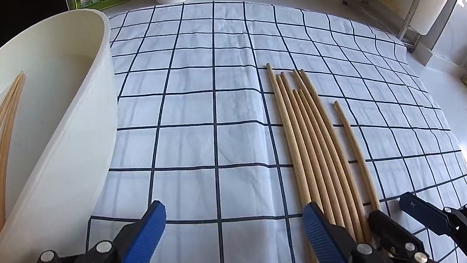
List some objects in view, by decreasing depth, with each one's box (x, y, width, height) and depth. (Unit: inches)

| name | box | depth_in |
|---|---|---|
| wooden chopstick | [295, 70, 77, 174] | 6.0 |
| wooden chopstick | [334, 101, 46, 109] | 5.7 |

